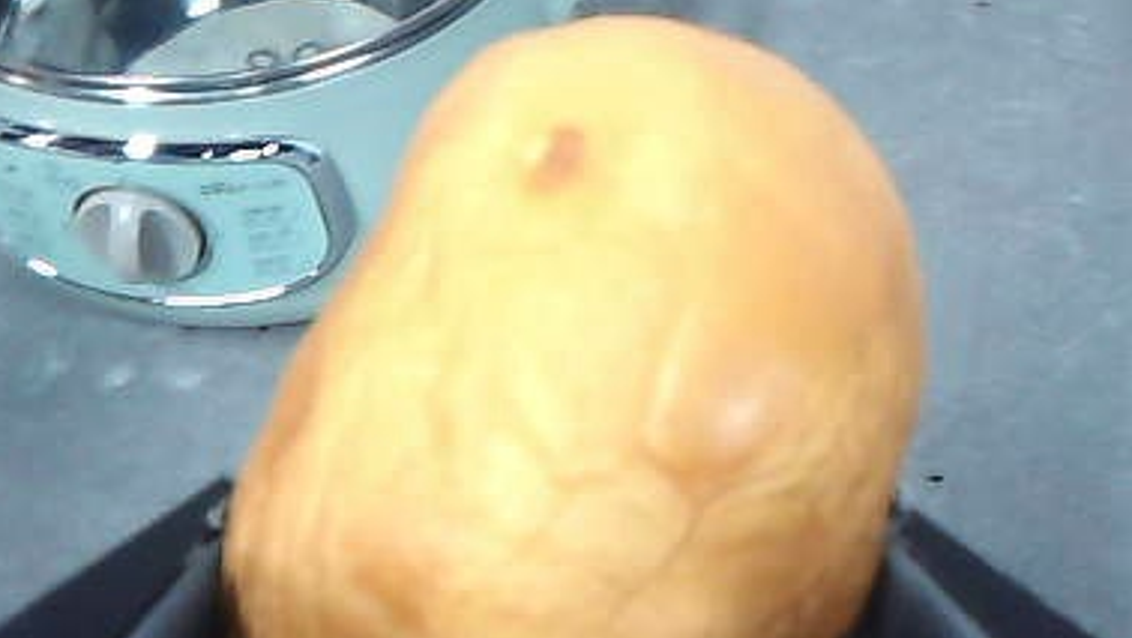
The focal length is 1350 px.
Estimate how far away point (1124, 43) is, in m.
0.585
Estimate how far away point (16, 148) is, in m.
0.404
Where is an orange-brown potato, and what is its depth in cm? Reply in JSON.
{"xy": [558, 516], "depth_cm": 9.0}
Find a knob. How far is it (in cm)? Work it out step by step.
Location: (139, 232)
Opposite edges: (79, 207), (195, 265)
Size in pixels = √((195 − 79)² + (265 − 207)²) = 130 px
Real size ≈ 3.8 cm
Depth = focal length × real size ÷ size in pixels = 1350 × 3.8 ÷ 130 = 39.5 cm
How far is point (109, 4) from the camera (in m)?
0.542
